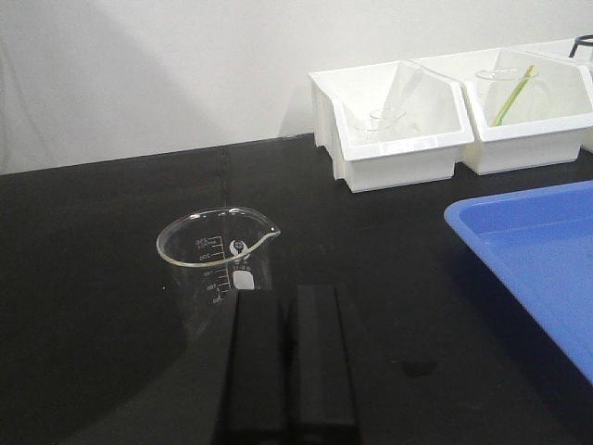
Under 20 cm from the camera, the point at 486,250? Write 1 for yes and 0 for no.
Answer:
0
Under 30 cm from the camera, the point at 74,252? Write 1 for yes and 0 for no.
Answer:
0
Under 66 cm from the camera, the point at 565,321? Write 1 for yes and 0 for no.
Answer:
1
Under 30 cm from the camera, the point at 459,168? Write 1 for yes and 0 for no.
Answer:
0
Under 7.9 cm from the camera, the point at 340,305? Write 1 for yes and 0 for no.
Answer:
0
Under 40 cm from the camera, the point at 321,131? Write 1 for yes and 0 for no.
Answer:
0
